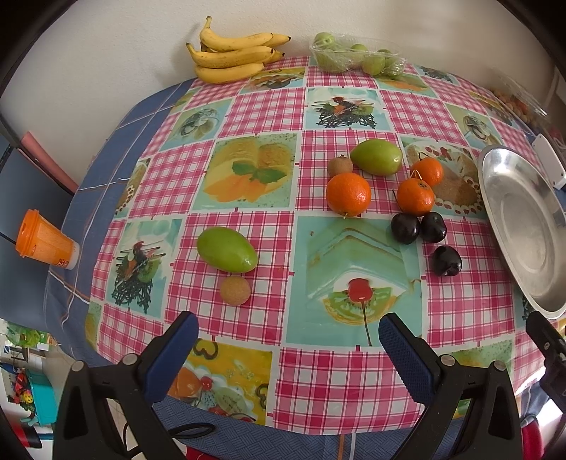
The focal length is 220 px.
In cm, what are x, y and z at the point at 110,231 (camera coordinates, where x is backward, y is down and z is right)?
(-25.3, -2.8, -27.2)

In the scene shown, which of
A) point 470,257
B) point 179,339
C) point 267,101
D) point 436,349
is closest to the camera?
point 179,339

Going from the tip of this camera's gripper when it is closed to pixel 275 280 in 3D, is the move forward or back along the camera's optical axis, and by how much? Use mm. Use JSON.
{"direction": "forward", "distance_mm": 54}

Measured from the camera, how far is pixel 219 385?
15.5 cm

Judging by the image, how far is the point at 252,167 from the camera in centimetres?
23.8

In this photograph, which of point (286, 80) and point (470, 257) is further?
point (286, 80)

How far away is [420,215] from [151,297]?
280mm

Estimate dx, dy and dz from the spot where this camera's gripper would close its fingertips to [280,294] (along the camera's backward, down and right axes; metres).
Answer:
(-0.048, 0.003, -0.005)

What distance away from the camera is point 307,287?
0.18 metres

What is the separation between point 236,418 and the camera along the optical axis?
0.14 meters

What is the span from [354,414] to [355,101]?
0.38 meters

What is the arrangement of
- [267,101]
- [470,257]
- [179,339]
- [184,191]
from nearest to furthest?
1. [179,339]
2. [470,257]
3. [184,191]
4. [267,101]

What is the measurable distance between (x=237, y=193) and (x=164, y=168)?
0.15 metres

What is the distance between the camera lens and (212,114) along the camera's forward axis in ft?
1.00

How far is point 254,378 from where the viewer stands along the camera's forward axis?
15.4 centimetres

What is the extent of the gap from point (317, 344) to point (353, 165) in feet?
0.59

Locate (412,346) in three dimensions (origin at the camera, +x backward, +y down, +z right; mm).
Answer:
(-72, 40, 52)

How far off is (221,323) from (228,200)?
0.13m

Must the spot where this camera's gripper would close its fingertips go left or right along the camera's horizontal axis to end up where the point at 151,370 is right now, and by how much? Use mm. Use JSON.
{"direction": "left", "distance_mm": 49}

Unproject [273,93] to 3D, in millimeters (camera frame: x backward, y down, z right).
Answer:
(-296, -261, -22)

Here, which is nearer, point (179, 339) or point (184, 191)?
point (179, 339)

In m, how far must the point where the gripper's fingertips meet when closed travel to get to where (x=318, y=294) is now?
0.05

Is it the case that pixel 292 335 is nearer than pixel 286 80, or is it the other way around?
pixel 292 335

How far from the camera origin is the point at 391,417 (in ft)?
0.40

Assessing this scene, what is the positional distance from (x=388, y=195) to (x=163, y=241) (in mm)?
250

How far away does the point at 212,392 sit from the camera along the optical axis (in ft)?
0.50

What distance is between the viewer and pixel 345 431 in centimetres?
12.4
